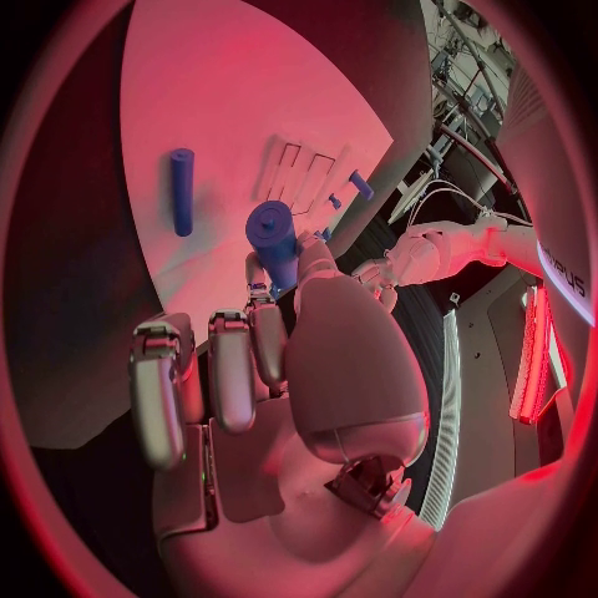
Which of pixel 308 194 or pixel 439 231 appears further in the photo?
pixel 439 231

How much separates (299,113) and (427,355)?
2.047 m

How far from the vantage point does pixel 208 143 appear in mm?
84

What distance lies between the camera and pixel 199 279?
0.590 ft

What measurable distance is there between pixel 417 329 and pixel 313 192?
1.906m

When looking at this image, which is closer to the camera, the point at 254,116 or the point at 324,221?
the point at 254,116

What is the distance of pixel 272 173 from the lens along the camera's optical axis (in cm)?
13.7

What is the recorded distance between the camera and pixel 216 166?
101 millimetres

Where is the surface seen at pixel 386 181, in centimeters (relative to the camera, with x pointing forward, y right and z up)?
(42.0, 28.0, 28.5)

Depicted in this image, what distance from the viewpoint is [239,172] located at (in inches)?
4.71

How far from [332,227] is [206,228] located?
1.000 ft

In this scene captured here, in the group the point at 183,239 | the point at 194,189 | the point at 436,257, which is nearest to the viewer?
the point at 194,189

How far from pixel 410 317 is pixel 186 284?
1.916m

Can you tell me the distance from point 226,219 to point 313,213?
6.03 inches

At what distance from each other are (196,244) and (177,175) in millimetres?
73

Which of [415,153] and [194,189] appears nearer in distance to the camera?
[194,189]

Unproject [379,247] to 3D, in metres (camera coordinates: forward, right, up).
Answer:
(1.778, 0.982, 0.474)

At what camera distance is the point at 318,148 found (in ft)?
0.515

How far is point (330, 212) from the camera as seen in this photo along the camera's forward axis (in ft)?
0.974

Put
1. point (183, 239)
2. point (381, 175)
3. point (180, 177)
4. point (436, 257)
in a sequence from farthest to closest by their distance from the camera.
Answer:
point (381, 175), point (436, 257), point (183, 239), point (180, 177)

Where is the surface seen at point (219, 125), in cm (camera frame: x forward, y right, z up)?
(8.0, -4.8, 8.9)

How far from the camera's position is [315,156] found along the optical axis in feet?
0.453

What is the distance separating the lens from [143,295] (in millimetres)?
128
